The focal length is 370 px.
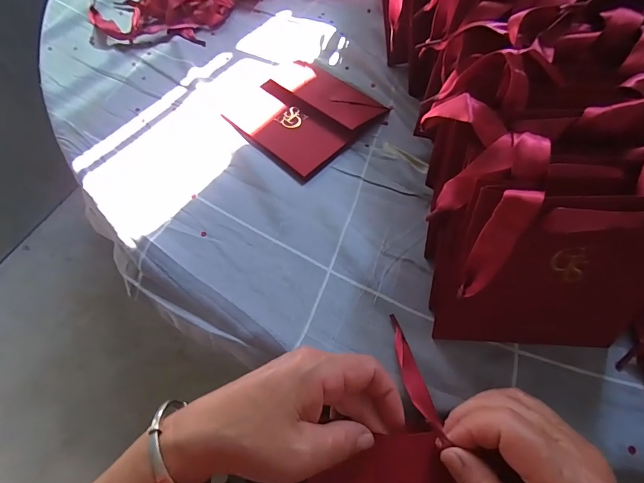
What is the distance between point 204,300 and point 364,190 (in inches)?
7.31

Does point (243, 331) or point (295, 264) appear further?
point (295, 264)

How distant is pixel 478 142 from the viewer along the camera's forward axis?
23.5 centimetres

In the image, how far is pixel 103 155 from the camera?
0.402m

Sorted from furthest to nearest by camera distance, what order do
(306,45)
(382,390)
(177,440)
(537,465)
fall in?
(306,45) → (382,390) → (177,440) → (537,465)

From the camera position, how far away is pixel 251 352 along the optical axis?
302 mm

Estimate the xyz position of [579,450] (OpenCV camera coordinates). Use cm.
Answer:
(13.0, 10.6, 18.7)

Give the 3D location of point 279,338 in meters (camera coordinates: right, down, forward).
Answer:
(-0.034, 0.078, 0.298)

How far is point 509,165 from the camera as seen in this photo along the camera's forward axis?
22.6 cm

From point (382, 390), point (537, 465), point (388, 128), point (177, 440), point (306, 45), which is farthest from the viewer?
point (306, 45)

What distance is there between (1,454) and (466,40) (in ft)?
5.064

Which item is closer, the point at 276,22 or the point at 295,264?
the point at 295,264

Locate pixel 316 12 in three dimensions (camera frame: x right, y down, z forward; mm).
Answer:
(-9, -331, 535)

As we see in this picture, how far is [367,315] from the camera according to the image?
1.011 ft

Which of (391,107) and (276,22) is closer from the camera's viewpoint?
(391,107)

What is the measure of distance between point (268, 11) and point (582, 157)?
475mm

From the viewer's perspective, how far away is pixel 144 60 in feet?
1.587

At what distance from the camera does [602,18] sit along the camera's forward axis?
0.930ft

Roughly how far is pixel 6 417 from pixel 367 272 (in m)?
1.406

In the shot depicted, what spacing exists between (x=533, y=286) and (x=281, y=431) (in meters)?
0.193

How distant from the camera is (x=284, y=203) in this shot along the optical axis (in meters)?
0.366

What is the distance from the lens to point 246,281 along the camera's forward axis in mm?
324

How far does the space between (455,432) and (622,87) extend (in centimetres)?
25.3
